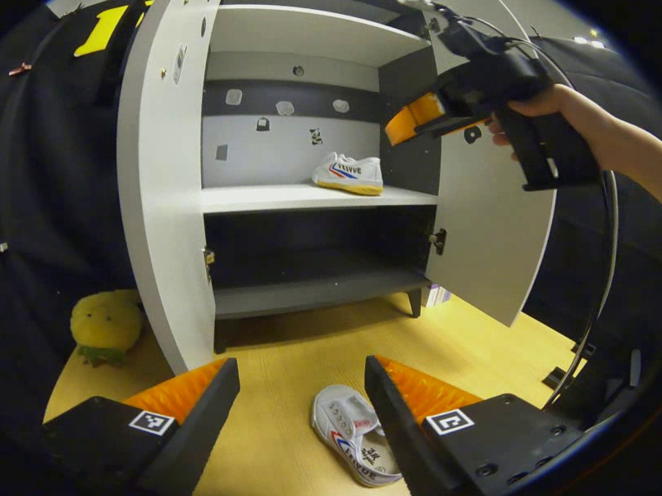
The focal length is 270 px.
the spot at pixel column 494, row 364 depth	16 inches
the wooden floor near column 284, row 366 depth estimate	17 inches
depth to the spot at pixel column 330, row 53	21 inches
